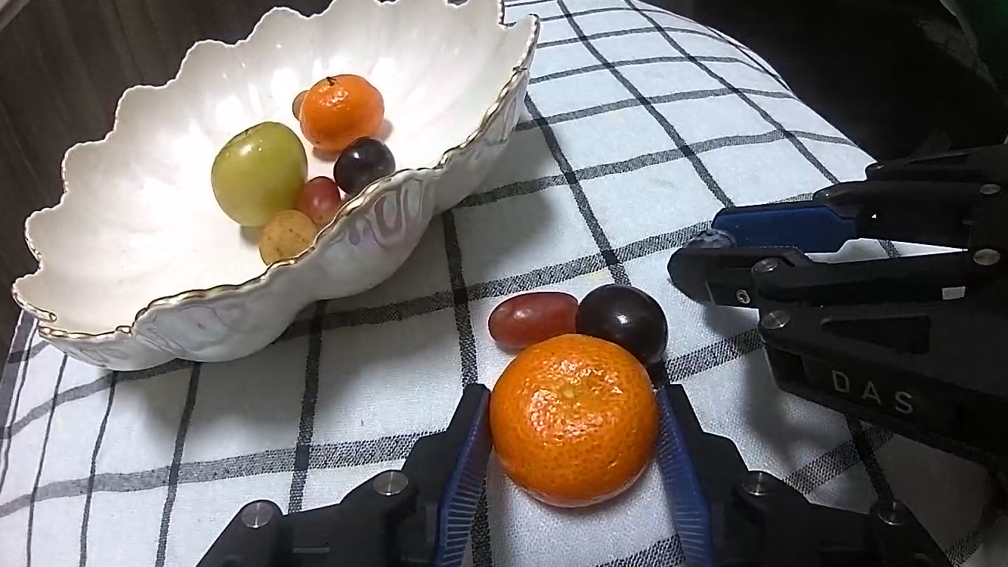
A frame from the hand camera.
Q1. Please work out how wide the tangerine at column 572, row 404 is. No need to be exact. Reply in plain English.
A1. roughly 40 mm

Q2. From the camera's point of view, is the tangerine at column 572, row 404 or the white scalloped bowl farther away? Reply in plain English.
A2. The white scalloped bowl is the more distant one.

